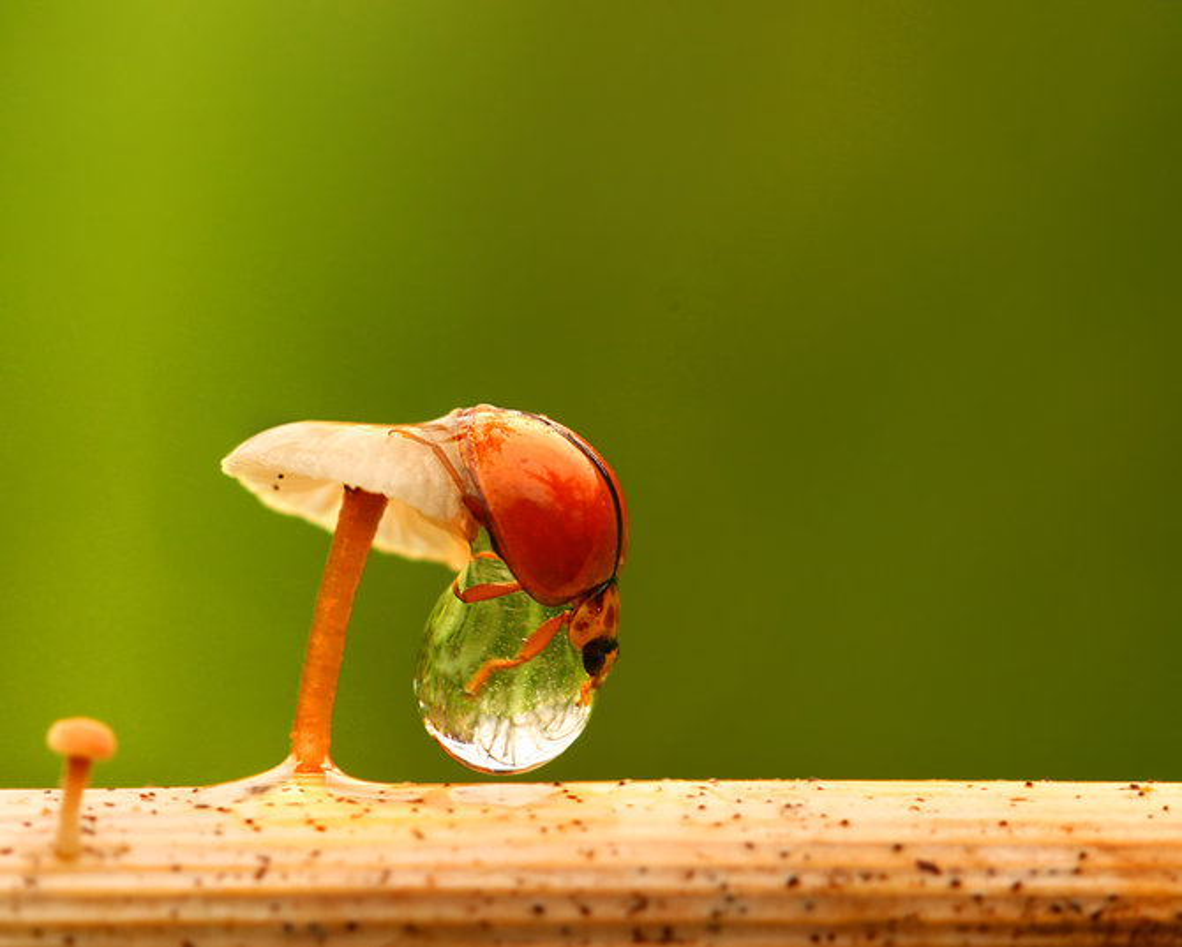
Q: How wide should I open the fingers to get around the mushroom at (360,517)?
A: 0.8 cm
